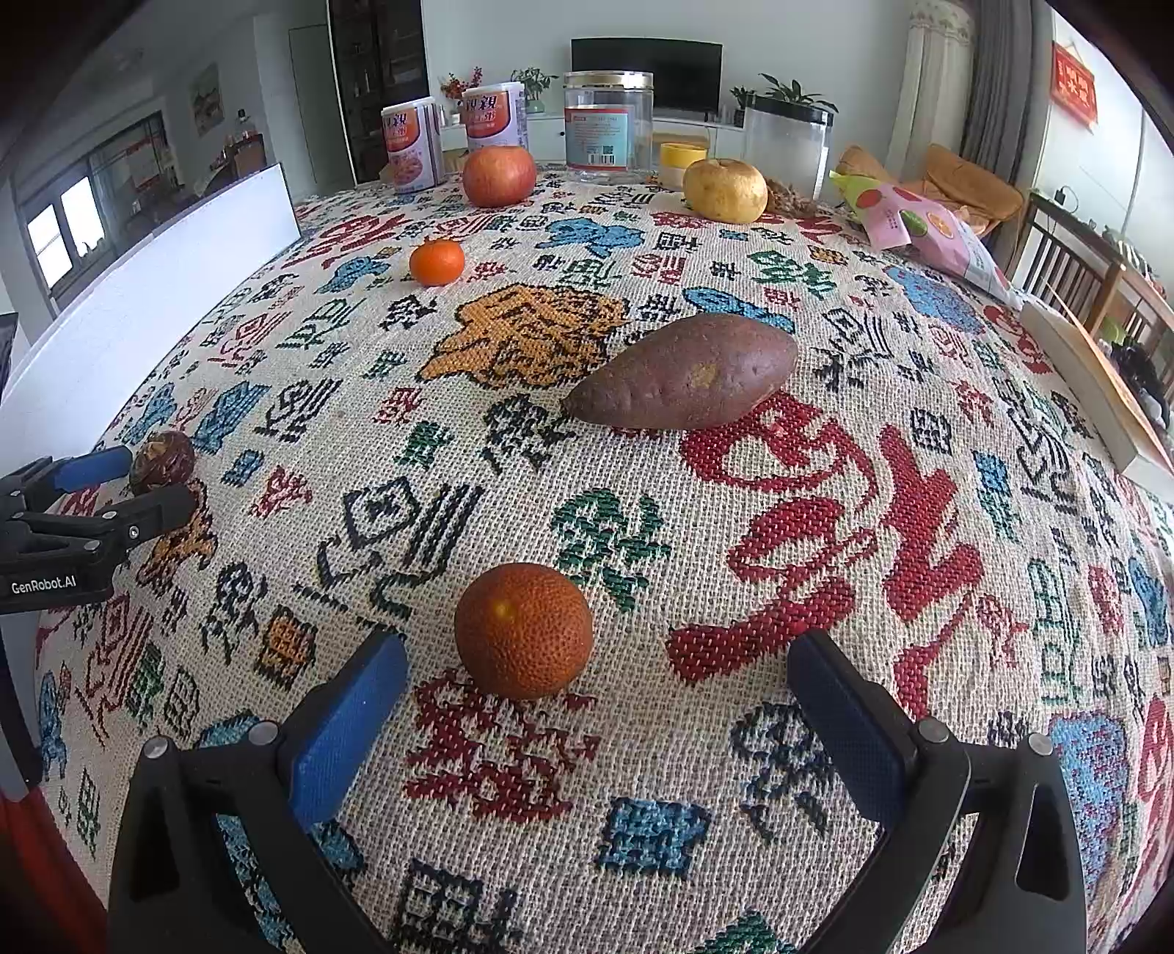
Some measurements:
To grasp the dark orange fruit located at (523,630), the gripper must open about 31 millimeters.
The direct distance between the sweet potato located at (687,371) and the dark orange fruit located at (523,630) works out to 90 millimeters.
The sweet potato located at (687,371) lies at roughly 133 millimeters from the camera.
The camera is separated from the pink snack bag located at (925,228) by 257 millimeters.
